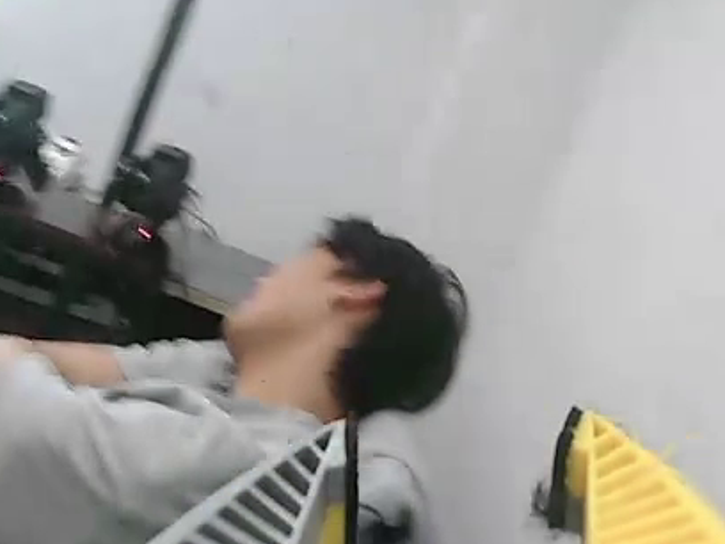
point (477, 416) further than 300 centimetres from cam Nope.
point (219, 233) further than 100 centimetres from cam Yep.
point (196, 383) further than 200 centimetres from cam Nope.
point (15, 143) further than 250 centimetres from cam Nope.
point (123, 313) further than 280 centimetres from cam Nope.
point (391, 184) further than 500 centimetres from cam Nope.
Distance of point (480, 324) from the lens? From the lens, point (480, 324) is about 180 centimetres away.
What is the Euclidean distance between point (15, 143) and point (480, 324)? distance from point (15, 143) to point (480, 324) is roughly 105 centimetres
